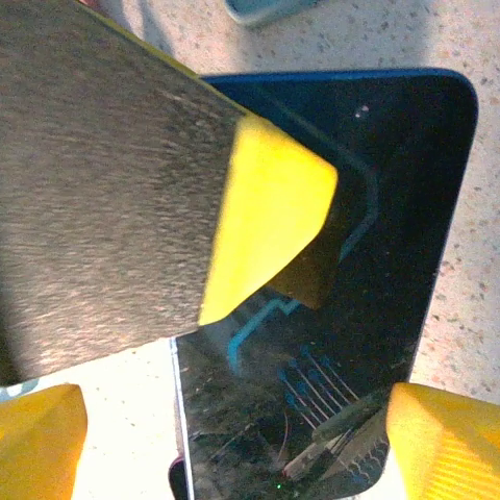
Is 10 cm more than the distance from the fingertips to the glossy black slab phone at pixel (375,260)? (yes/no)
Yes
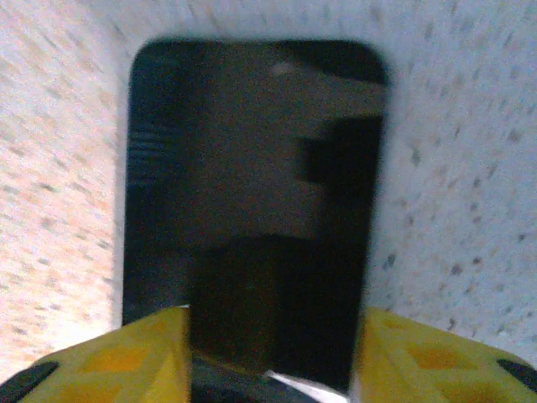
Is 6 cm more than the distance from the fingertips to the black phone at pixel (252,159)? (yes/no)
Yes
